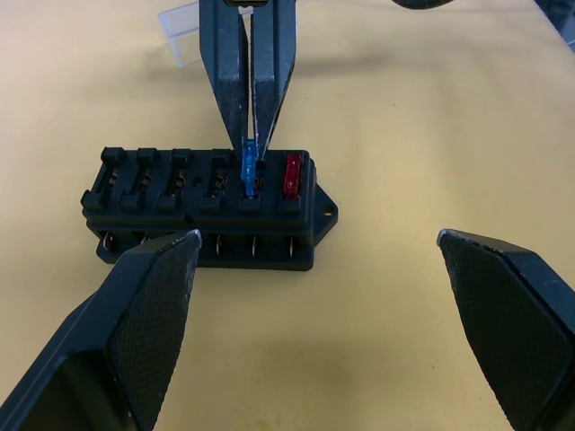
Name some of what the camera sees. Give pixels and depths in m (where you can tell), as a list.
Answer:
- clear cover (180,19)
- blue fuse (249,166): 0.140 m

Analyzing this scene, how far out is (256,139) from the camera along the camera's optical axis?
14.3 centimetres

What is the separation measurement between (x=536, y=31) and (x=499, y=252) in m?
0.252

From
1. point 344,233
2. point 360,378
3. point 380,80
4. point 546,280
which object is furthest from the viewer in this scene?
point 380,80

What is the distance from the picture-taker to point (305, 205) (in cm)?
13.8

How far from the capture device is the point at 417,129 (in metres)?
0.195

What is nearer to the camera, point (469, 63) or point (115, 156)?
point (115, 156)

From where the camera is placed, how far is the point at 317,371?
12.8 centimetres

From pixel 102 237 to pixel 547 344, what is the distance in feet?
0.513

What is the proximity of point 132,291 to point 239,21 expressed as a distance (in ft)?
0.375

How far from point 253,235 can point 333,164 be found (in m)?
0.062

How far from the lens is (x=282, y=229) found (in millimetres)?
139

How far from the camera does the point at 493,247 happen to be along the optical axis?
0.254 ft

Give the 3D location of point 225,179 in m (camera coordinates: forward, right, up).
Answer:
(0.149, -0.026, 0.015)

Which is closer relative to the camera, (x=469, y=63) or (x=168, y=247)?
(x=168, y=247)

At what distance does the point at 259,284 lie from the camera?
149 millimetres

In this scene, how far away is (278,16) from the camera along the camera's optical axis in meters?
0.129

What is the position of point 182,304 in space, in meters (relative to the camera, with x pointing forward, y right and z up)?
(0.087, -0.026, -0.022)
